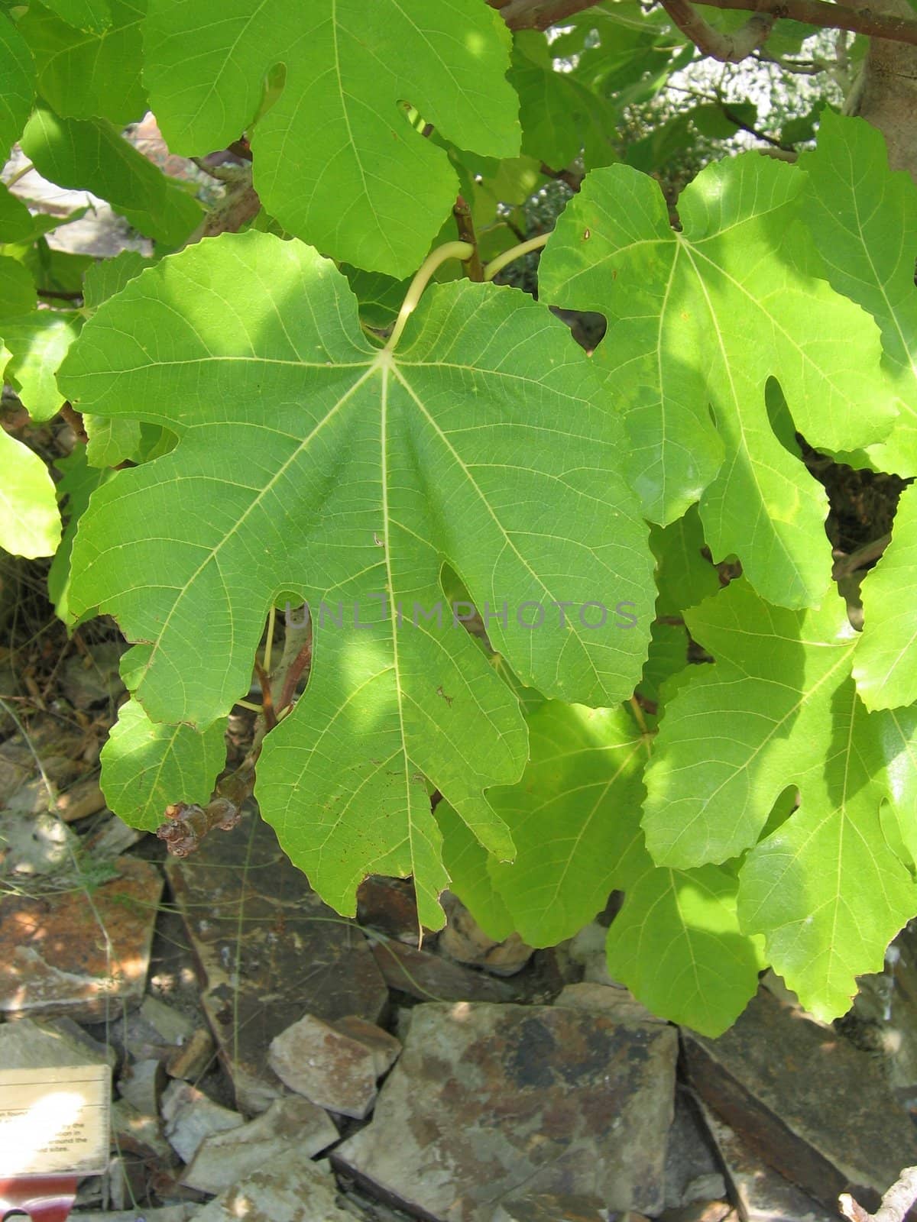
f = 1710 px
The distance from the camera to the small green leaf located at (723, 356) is 64.0 cm.
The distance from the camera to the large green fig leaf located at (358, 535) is 60.4 cm.
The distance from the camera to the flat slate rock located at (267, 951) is 108.3 cm.
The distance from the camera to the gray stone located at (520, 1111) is 98.0 cm.
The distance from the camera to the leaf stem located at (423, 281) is 62.7 cm.
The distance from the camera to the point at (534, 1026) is 101.4 cm.
